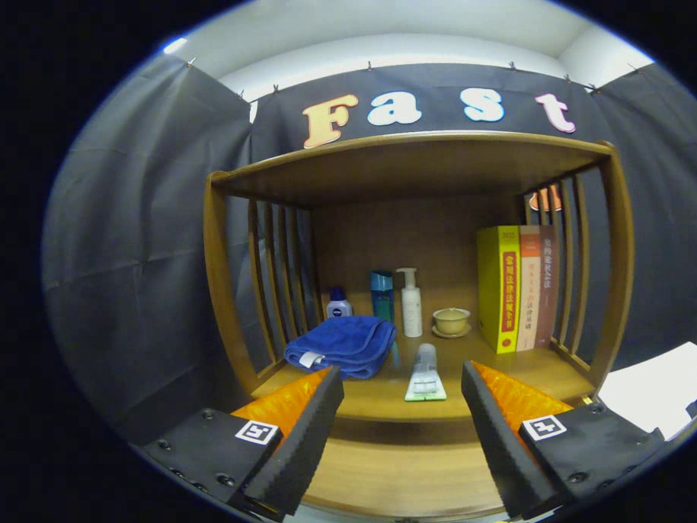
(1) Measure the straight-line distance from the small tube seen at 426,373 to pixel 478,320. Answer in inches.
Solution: 11.6
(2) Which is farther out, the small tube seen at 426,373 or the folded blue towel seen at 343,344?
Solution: folded blue towel
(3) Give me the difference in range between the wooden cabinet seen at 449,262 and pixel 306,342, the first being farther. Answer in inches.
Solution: 4.5
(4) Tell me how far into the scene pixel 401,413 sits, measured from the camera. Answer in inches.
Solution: 11.0
